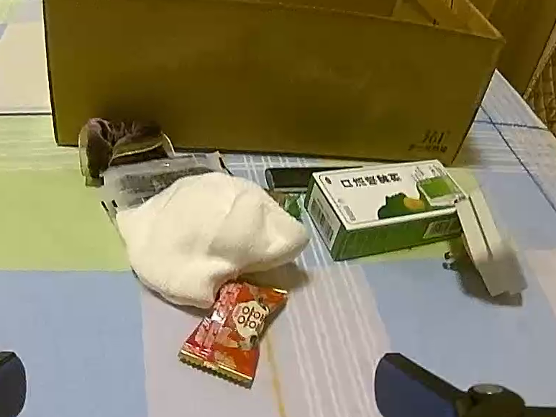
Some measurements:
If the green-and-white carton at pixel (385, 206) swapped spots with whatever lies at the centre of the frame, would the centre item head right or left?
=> Right
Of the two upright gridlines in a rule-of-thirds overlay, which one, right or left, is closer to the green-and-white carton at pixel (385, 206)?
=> Right
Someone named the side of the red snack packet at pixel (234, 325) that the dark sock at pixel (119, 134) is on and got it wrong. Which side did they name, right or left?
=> Right
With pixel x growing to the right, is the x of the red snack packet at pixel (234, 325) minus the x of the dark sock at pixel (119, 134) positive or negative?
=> Positive
